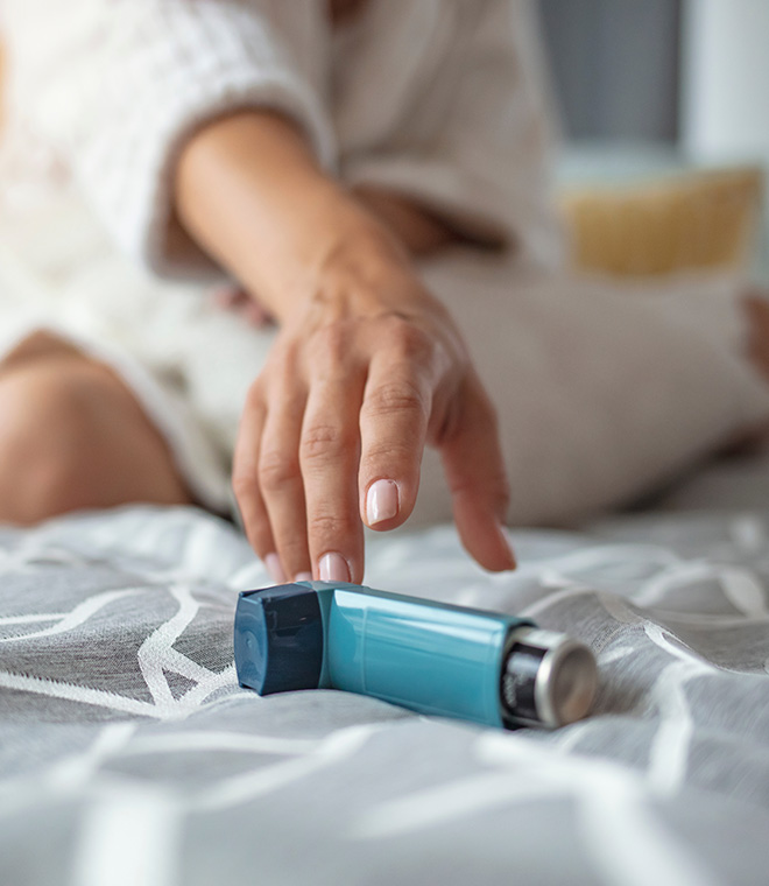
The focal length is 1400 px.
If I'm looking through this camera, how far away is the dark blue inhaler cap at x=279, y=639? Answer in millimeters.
Its depth is about 346 mm.
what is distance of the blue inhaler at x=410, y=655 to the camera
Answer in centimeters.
It's about 33.7 cm away.
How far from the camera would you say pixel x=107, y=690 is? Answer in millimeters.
Looks like 351 mm.
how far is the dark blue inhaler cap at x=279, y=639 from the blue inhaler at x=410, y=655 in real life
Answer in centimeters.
Roughly 3.4 cm.
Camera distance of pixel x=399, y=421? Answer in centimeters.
Depth: 37.7 cm.
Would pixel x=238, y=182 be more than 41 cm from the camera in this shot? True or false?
true
